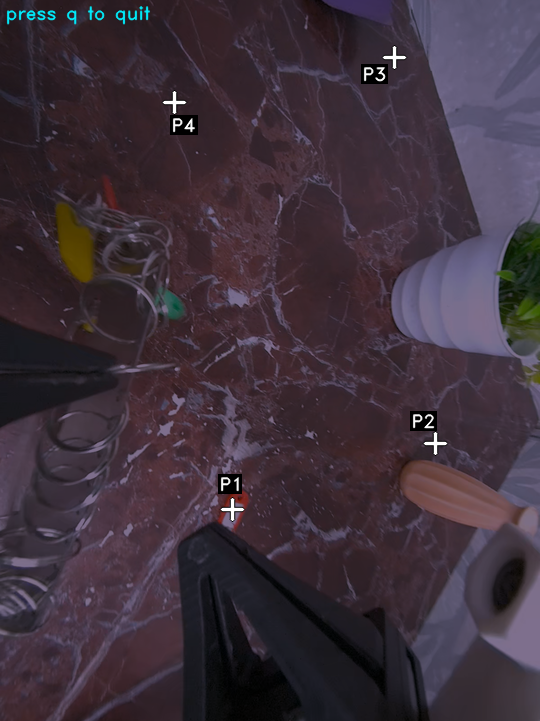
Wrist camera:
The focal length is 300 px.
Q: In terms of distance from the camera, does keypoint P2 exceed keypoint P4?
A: Yes.
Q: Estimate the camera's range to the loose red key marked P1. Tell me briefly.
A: I'd say 0.274 metres.
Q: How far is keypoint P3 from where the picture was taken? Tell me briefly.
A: Close to 0.345 metres.
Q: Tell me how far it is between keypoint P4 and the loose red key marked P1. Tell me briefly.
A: About 0.334 metres.
